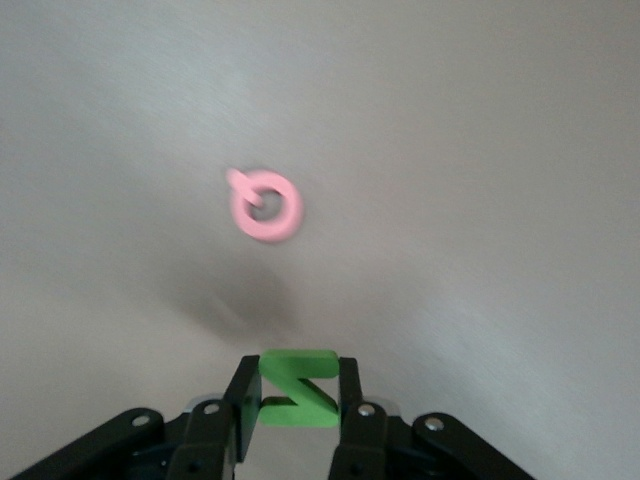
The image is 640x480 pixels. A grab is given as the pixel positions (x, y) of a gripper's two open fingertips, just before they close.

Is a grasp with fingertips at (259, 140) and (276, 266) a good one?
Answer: Yes

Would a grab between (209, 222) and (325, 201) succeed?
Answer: Yes

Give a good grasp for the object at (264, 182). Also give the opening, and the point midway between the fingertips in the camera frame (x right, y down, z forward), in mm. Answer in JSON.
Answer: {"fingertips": [[252, 258], [280, 152]], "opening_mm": 55, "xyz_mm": [-29, -19, 194]}

